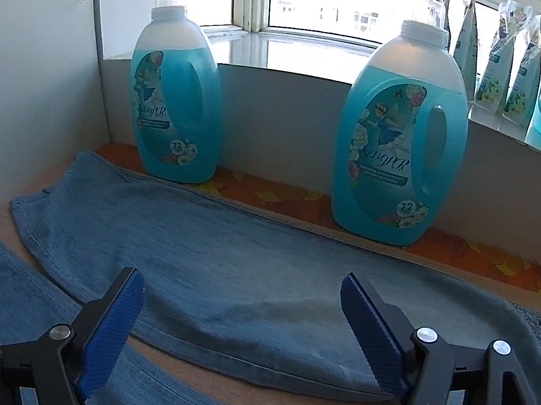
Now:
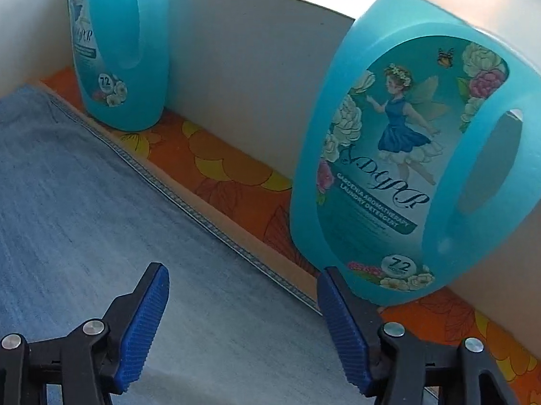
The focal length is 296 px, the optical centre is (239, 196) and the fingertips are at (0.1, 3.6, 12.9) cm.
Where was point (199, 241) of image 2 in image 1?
[287, 233]
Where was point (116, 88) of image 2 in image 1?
[187, 150]
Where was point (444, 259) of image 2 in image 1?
[429, 196]
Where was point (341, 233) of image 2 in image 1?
[369, 200]
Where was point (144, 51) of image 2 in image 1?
[208, 121]
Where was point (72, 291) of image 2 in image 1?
[216, 280]
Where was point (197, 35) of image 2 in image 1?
[241, 107]
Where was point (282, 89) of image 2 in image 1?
[307, 133]
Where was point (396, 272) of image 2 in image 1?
[405, 212]
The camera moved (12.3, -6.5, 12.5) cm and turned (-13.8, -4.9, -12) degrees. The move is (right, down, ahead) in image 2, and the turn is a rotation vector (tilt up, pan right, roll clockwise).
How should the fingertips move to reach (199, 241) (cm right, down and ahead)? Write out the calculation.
In image 1: (287, 233)
Lens distortion: small
Without the rotation = (287, 233) rotated by (13.8, 4.9, 12) degrees = (312, 174)
Shift in x = 312 - 199 = 113 px
Pixels from centre = 312 - 239 = 73 px
Depth = (focal length * move right - pixels from centre * move ahead) / shift = (296 * 12.3 - 73 * 12.5) / 113 = (3640.8 - 912.5) / 113 = 2728.3 / 113 = 24.1 cm
Right of the camera = (x - centre x) * depth / focal length = (199 - 239) * 24.1 / 296 = -3.3 cm
Down from the camera = (y - centre y) * depth / focal length = (241 - 196) * 24.1 / 296 = 3.7 cm
From the fingertips = (right, down, depth) - fingertips = (-3.3, 3.7, 24.1) - (0.1, 3.6, 12.9) = (-3.4, 0.1, 11.2) cm
Between the fingers? no
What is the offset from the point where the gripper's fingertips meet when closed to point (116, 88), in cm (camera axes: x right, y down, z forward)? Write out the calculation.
In image 1: (187, 150)
Lens distortion: too large to triangulate
Depth ~ 29.7 cm
Right of the camera ~ -13.8 cm
Down from the camera ~ -12.1 cm
From the fingertips = (right, down, depth) - fingertips = (-13.8, -12.1, 29.7) - (0.1, 3.6, 12.9) = (-13.9, -15.7, 16.8) cm
Between the fingers? no
